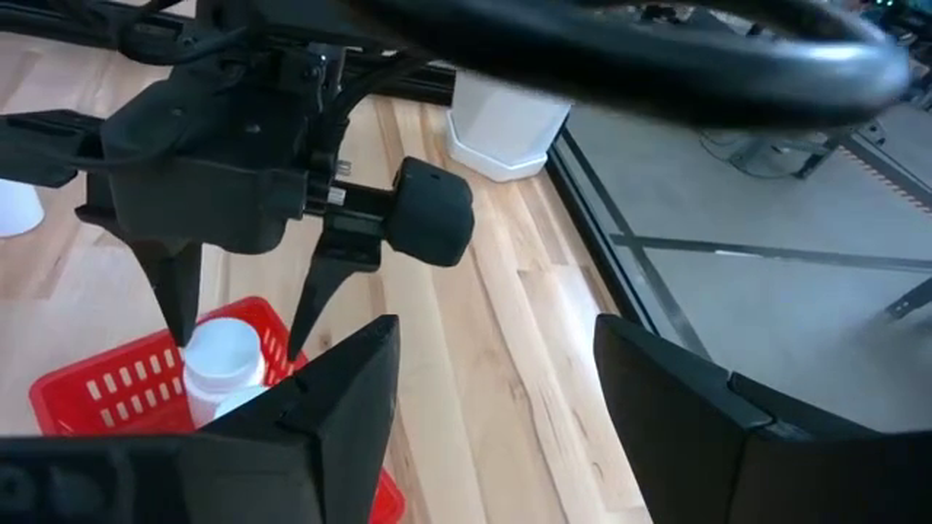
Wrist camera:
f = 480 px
Left or right: which lateral move takes the gripper toward the red basket at (111, 395)?
=> Left
are the fingers sitting to the right of the bottle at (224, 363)?
=> Yep
Based on this camera view, which vertical direction (down or up) increases the gripper's clearance from the bottle?
=> Up
